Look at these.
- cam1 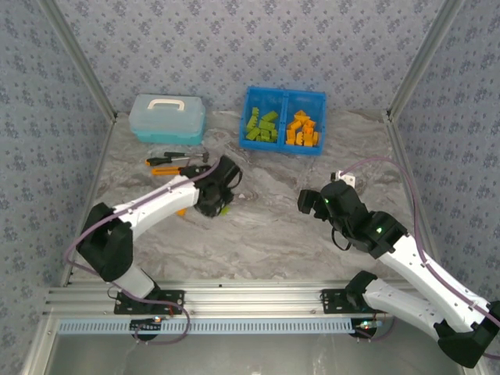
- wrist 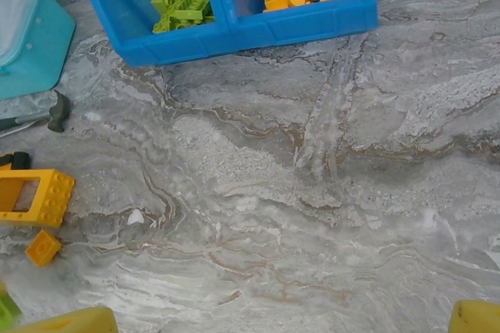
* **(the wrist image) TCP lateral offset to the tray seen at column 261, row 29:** Left: 2.0 centimeters
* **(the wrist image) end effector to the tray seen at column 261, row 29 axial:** 32.8 centimeters
